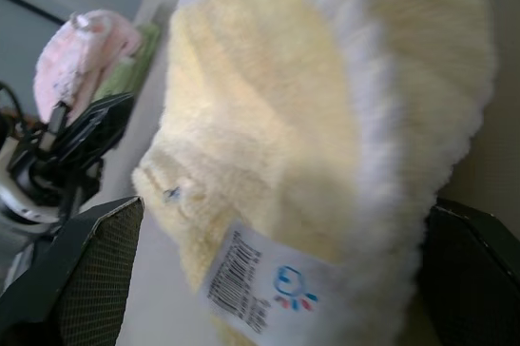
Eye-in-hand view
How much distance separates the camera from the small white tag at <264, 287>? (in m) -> 0.086 m
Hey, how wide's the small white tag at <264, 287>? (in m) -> 0.024 m
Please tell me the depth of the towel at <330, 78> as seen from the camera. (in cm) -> 7.6 cm
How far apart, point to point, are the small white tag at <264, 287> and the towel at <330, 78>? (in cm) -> 4.8 cm
